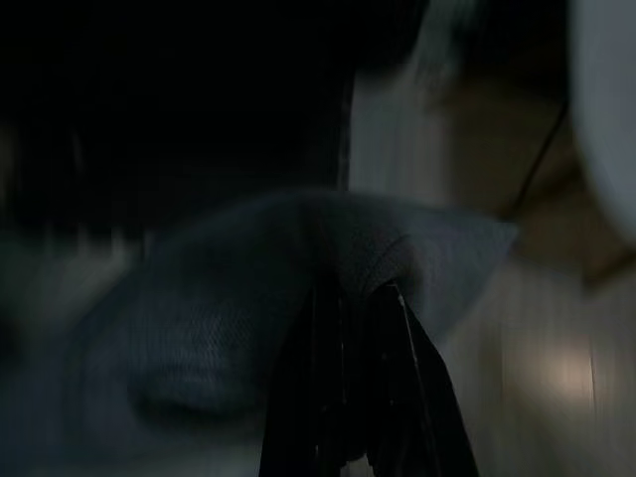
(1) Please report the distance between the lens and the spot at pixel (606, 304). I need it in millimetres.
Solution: Roughly 899 millimetres from the viewpoint.
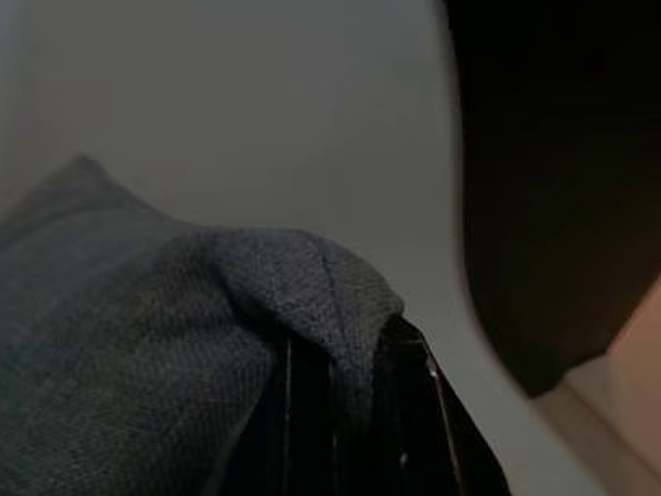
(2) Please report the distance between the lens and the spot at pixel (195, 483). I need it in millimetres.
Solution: Roughly 97 millimetres from the viewpoint.
